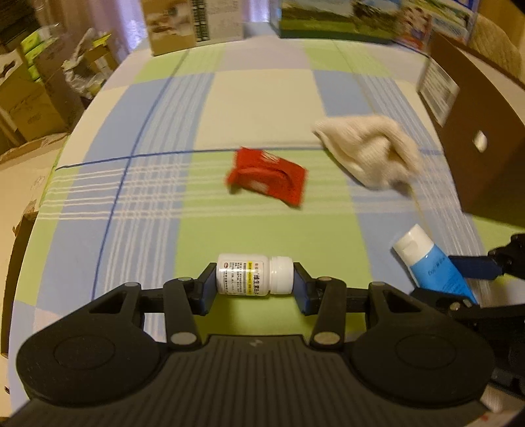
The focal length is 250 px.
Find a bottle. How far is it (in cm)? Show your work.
Location: (239, 273)
Edges: (253, 295), (255, 254)
Size in the image = sqrt((255 - 253)^2 + (295 - 254)^2) = 41 px
Physical size ≈ 2.5 cm
Distance = focal length * physical size / size in the image = 250 * 2.5 / 41 = 15.2 cm
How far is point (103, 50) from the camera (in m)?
0.64
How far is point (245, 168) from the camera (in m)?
0.20
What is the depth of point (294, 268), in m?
0.14
